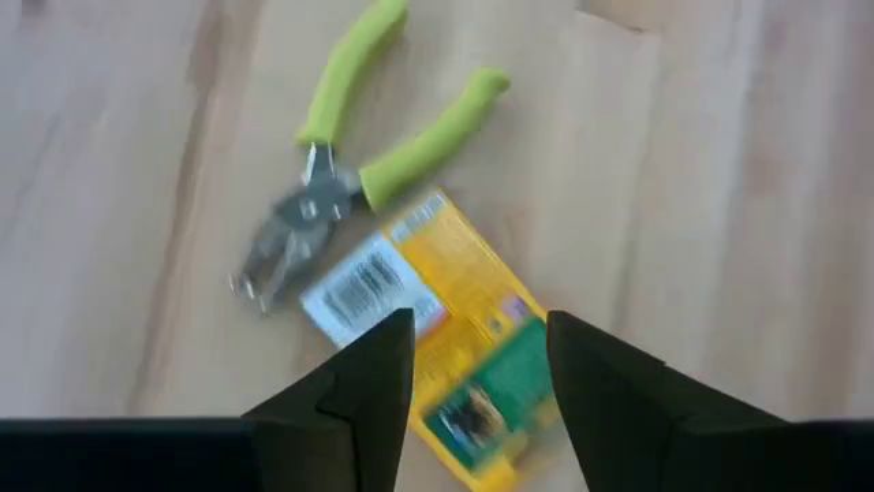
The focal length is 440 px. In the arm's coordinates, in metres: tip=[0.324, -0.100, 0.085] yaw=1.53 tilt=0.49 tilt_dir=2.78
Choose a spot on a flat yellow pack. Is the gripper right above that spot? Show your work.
Flat yellow pack: pixel (464, 340)
Going straight down, the gripper lands at: (440, 318)
Error right in the image ≈ 0.010 m
Error up in the image ≈ -0.009 m
Image right, in the arm's axes = (cos(yaw), sin(yaw)) = (cos(1.53), sin(1.53)) = (0.041, 0.999)
Image up, in the arm's axes = (-sin(yaw), cos(yaw)) = (-0.999, 0.041)
Move = error right · image right + error up · image up = 0.010 · (0.041, 0.999) + (-0.009) · (-0.999, 0.041) = (0.009, 0.010) m
New position = tip + move = (0.324, -0.100) + (0.009, 0.010) = (0.333, -0.090) m
Distance to move = √(0.009² + 0.010²) = 0.013 m
Lined up (within 0.02 m)? 0.013 < 0.02, so yes
